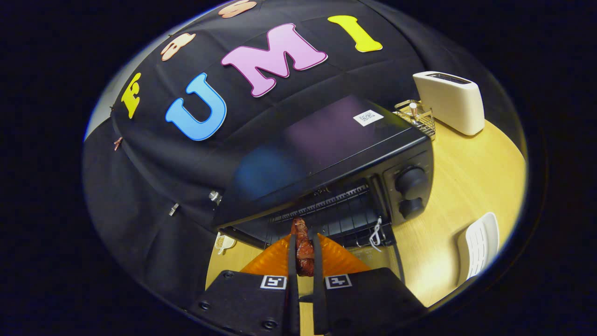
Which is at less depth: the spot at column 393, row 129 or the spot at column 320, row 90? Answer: the spot at column 393, row 129
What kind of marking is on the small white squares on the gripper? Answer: black-and-white fiducial tag patterns
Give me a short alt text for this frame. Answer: Fisheye view of a gripper holding a reddish-brown item in front of an open black toaster oven on a wooden table.
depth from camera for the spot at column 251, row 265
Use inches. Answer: roughly 3.1 in
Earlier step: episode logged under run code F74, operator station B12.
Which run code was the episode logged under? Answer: run code F74
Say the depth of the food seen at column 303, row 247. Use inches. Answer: roughly 4.3 in
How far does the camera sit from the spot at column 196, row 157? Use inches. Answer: roughly 25.2 in
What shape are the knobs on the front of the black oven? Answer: The knobs are round.
